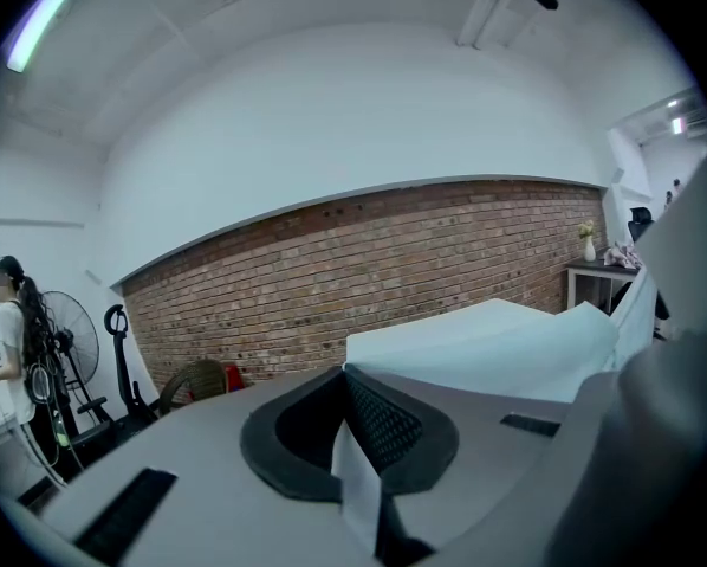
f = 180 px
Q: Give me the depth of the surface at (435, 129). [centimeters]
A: 77.1 centimeters
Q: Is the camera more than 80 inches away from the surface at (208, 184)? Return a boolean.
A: false
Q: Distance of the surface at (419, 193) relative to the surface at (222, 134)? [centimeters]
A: 127.9 centimeters
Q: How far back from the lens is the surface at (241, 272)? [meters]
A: 0.997 meters
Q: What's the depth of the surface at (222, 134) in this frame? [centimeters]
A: 73.9 centimeters
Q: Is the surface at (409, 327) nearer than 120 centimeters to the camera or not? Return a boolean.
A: true
